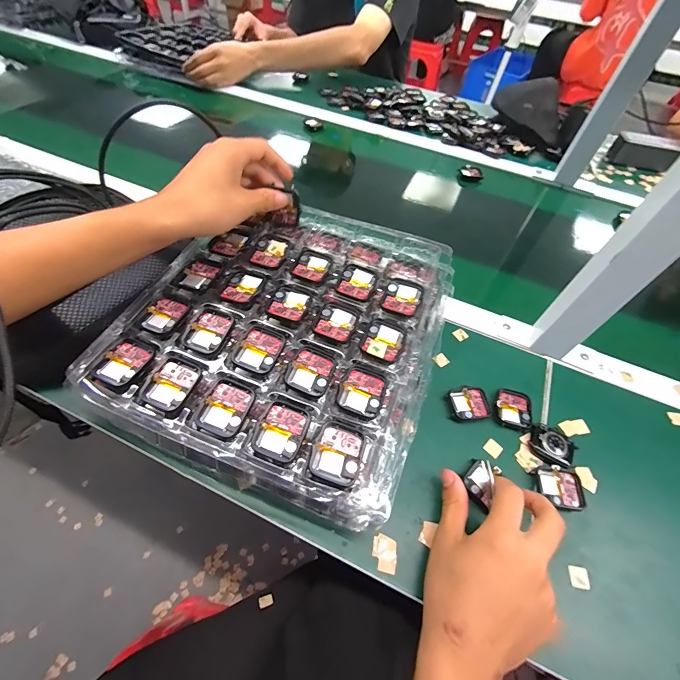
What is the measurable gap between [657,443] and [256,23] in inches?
51.74

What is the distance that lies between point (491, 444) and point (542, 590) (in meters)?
0.133

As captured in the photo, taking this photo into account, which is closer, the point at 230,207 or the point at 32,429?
the point at 230,207

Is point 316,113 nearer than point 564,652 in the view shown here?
No

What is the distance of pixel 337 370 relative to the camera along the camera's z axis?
297 mm

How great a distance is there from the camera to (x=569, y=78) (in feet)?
6.679

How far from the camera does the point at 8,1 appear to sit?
87.3 centimetres

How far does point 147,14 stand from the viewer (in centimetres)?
96.3

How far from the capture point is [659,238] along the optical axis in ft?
0.939

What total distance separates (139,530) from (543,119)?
1.357 m

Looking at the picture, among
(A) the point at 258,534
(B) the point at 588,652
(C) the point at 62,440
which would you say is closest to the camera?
(B) the point at 588,652

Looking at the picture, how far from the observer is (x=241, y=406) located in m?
0.274

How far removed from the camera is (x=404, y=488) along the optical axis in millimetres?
329

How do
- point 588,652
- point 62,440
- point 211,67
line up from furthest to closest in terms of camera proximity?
1. point 62,440
2. point 211,67
3. point 588,652

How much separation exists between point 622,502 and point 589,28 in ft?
8.853

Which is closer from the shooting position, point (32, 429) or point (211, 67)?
point (211, 67)

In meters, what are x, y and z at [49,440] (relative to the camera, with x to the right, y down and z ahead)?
(-0.861, 0.298, 1.006)

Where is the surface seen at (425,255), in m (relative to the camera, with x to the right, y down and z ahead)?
(0.095, -0.095, 0.381)

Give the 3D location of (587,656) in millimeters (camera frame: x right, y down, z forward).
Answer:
(194, 248, 266)

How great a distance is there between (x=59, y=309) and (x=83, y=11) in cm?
103.3

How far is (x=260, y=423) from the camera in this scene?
0.869 ft

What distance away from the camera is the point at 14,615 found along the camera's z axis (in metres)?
0.773

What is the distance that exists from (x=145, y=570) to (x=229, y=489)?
0.791m
